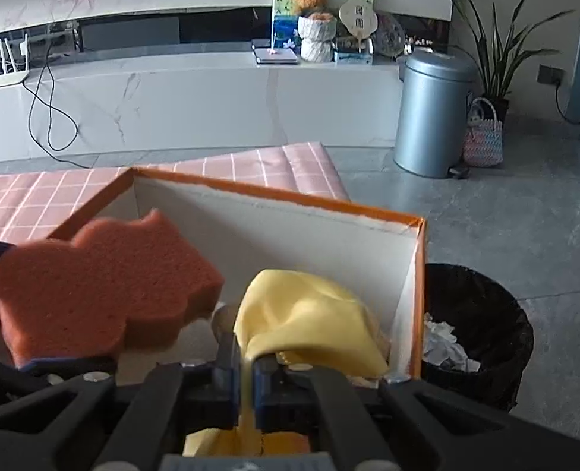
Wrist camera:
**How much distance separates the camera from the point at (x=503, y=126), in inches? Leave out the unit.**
74.4

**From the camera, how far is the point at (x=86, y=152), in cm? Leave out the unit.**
150.9

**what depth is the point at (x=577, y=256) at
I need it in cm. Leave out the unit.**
117.5

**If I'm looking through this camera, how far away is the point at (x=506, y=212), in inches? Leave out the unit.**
53.3

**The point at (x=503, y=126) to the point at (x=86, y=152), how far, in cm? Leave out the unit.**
181.5

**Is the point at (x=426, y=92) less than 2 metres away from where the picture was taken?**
yes

